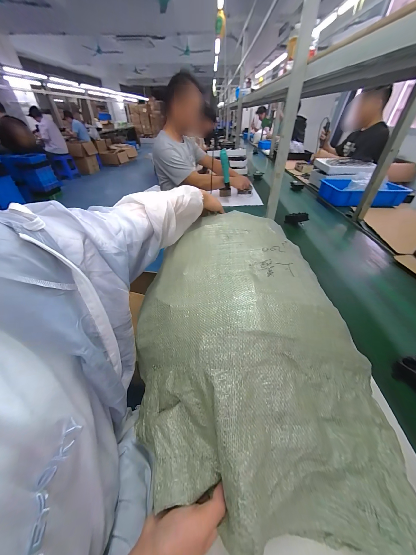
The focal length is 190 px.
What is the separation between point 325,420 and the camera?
30.0 cm

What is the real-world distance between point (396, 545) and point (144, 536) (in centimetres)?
30.8

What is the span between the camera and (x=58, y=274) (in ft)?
0.72

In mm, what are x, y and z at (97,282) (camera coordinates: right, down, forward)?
(-159, 8, 280)

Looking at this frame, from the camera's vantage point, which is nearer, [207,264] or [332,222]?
[207,264]

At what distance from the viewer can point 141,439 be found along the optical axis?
0.33 m

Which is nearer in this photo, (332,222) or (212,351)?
(212,351)

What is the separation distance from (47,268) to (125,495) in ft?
1.30

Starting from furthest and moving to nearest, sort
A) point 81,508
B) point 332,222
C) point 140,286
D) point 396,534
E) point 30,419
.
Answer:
point 332,222 > point 140,286 > point 396,534 > point 81,508 > point 30,419

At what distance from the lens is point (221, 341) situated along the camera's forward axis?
0.919ft

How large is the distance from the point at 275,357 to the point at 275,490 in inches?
6.14

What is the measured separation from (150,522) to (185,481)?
6.2 centimetres

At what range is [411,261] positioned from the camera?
2.556ft

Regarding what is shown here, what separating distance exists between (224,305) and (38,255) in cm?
24.8

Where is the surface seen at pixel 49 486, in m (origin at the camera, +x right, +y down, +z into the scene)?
(-0.145, 0.191, 0.177)

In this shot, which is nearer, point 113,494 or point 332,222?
point 113,494

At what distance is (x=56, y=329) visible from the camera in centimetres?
19.5

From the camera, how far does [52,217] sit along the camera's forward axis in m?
0.24

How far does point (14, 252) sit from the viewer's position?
0.599 ft

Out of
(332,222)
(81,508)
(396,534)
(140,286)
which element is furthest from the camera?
(332,222)

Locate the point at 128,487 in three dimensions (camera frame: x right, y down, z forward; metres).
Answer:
(-0.138, 0.363, 0.336)

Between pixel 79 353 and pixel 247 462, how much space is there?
0.23 meters

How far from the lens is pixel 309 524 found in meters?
0.26
